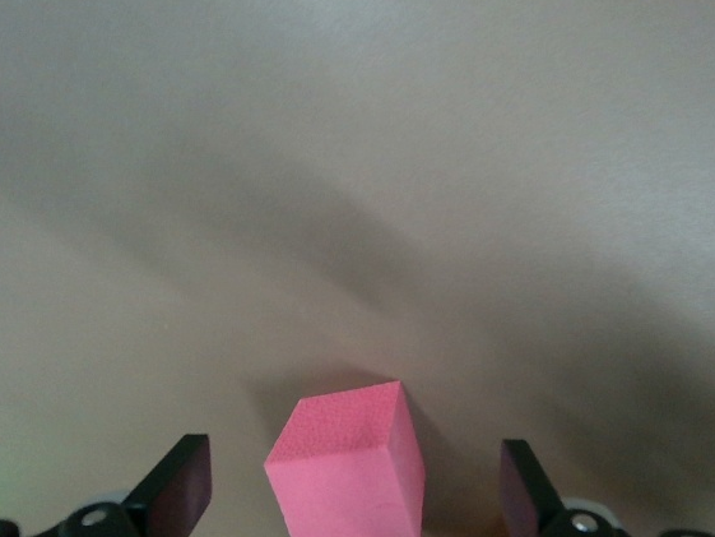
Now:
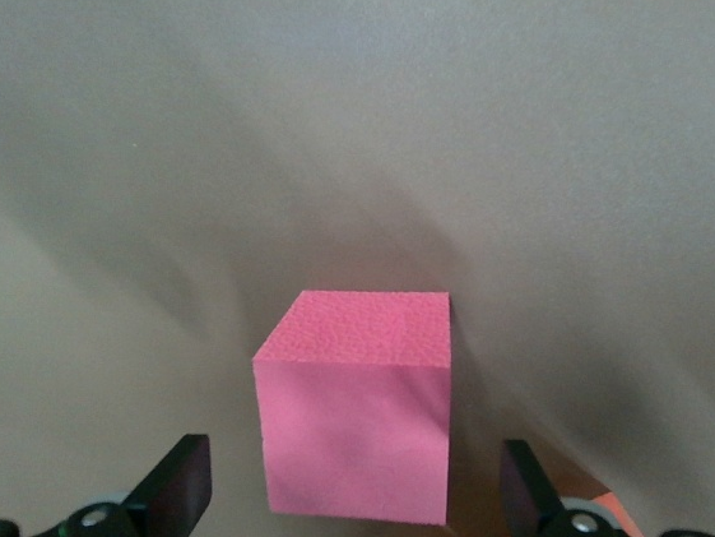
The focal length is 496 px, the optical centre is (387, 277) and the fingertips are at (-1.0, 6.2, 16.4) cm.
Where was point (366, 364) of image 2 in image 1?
[335, 454]
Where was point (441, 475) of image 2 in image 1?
[404, 520]
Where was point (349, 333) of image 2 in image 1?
[327, 431]
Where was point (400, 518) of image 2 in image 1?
out of view
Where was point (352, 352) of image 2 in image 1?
[326, 447]
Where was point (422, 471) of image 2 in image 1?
[391, 520]
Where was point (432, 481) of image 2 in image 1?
[399, 526]
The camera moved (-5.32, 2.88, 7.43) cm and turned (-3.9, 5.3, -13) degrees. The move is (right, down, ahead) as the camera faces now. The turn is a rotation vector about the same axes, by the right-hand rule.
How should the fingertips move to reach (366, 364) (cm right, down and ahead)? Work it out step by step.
Same point in image 1: (335, 454)
Lens distortion: small
Without the rotation = (335, 454) rotated by (3.9, -5.3, 13) degrees = (255, 399)
Shift in x = 255 - 366 = -111 px
Pixels from centre = 255 - 387 = -132 px
Depth = (focal length * move right - pixels from centre * move ahead) / shift = (496 * (-5.32) - (-132) * 7.43) / (-111) = (-2638.72 - (-980.76)) / (-111) = -1657.96 / (-111) = 14.9 cm
Right of the camera = (x - centre x) * depth / focal length = (366 - 387) * 14.9 / 496 = -0.6 cm
Down from the camera = (y - centre y) * depth / focal length = (364 - 277) * 14.9 / 496 = 2.6 cm
From the fingertips = (right, down, depth) - fingertips = (-0.6, 2.6, 14.9) - (-1.0, 6.2, 16.4) = (0.4, -3.6, -1.5) cm
Between the fingers? no
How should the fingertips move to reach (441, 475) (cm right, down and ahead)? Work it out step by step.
Same point in image 1: (404, 520)
Lens distortion: small
Without the rotation = (404, 520) rotated by (3.9, -5.3, 13) degrees = (309, 474)
Shift in x = 309 - 441 = -132 px
Pixels from centre = 309 - 387 = -78 px
Depth = (focal length * move right - pixels from centre * move ahead) / shift = (496 * (-5.32) - (-78) * 7.43) / (-132) = (-2638.72 - (-579.54)) / (-132) = -2059.18 / (-132) = 15.6 cm
Right of the camera = (x - centre x) * depth / focal length = (441 - 387) * 15.6 / 496 = 1.7 cm
Down from the camera = (y - centre y) * depth / focal length = (475 - 277) * 15.6 / 496 = 6.2 cm
From the fingertips = (right, down, depth) - fingertips = (1.7, 6.2, 15.6) - (-1.0, 6.2, 16.4) = (2.7, 0.0, -0.8) cm
Between the fingers? maybe
